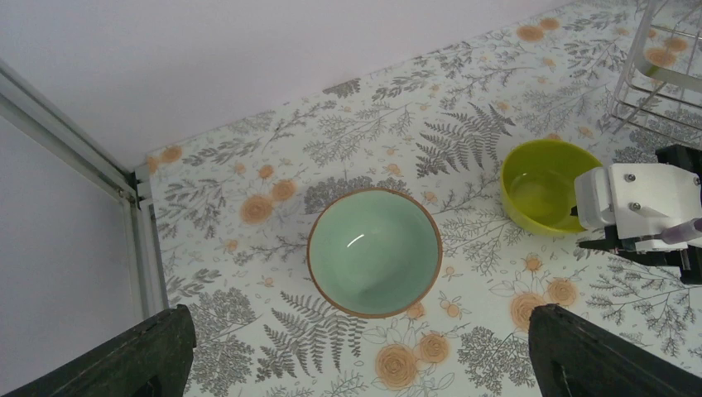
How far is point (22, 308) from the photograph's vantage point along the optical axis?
277mm

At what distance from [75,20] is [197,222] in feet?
0.770

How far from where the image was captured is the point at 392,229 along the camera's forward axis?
35.7 centimetres

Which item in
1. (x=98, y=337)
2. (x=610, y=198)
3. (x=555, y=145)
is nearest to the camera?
(x=610, y=198)

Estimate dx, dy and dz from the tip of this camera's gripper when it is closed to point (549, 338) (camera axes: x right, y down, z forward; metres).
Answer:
(0.045, -0.001, -0.011)

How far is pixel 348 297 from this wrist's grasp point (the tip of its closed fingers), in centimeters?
24.1

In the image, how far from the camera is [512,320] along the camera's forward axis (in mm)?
358

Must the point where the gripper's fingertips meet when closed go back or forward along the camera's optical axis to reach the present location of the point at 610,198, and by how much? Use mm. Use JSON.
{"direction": "forward", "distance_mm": 149}

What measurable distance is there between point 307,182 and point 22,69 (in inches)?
12.13

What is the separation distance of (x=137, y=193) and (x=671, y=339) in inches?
25.19

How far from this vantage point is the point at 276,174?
0.464 m

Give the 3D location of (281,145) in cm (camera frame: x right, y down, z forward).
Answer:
(-9.7, -7.0, 48.6)

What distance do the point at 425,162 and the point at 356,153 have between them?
0.297 ft

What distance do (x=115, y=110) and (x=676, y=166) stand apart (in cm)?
55.5

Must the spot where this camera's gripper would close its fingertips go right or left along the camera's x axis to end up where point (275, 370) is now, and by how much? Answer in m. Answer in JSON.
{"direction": "left", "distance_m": 0.078}

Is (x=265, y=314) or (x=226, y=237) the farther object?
(x=226, y=237)

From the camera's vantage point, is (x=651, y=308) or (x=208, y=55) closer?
(x=651, y=308)

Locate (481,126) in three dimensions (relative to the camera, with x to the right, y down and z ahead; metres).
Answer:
(0.172, -0.094, 0.477)

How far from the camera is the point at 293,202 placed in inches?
17.43

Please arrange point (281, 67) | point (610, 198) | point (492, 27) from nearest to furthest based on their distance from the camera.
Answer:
point (610, 198) < point (281, 67) < point (492, 27)

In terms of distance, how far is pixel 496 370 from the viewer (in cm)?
33.8

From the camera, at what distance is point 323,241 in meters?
0.342

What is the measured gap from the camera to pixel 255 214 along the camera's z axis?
43.8cm

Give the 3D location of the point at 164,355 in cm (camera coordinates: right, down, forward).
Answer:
(-4.3, 3.6, 8.2)

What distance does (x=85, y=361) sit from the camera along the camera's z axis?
6.5 cm

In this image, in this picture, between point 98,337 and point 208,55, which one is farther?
point 208,55

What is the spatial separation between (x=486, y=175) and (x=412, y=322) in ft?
0.659
